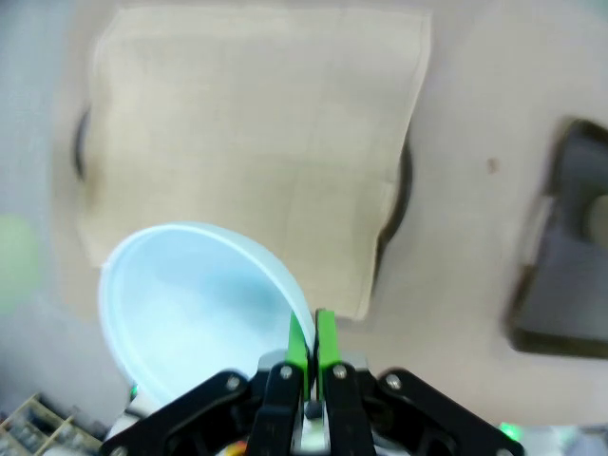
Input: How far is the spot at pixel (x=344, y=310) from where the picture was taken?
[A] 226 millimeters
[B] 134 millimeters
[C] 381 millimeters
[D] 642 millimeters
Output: [C] 381 millimeters
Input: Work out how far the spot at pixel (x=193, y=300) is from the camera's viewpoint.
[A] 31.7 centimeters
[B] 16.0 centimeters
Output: [B] 16.0 centimeters
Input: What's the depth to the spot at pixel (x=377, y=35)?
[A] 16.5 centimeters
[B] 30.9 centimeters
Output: [B] 30.9 centimeters
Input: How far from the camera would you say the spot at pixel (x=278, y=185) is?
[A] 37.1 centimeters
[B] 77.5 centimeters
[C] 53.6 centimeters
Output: [A] 37.1 centimeters
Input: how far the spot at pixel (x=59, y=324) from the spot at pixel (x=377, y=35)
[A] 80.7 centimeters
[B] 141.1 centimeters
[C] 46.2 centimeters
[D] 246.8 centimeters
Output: [D] 246.8 centimeters
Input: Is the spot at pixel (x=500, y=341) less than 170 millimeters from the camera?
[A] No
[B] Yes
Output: [A] No
